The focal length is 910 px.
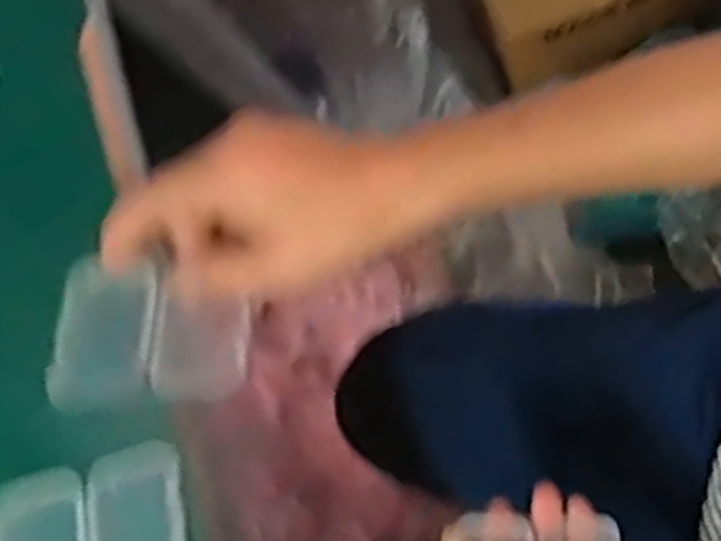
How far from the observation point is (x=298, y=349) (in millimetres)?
1065

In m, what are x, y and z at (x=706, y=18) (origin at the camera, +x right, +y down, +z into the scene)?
(0.435, -0.320, 1.075)

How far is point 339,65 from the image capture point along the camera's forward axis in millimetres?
1057

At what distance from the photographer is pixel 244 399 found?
101.8cm

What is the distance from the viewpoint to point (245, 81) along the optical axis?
0.829m

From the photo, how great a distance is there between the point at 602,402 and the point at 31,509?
0.946 feet

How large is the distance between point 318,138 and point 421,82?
58.7cm

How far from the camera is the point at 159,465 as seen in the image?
439 millimetres

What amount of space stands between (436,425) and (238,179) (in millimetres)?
256

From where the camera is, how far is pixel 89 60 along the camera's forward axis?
0.508 meters

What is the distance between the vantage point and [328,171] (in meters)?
0.399

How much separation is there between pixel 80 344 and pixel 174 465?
64mm

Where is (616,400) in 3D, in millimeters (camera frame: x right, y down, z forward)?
(153, 80, 543)

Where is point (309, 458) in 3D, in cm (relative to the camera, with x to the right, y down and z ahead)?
(-3.9, 19.1, 104.0)

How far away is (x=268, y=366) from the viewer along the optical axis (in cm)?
104.8

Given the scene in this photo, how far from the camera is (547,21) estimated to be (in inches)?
39.86
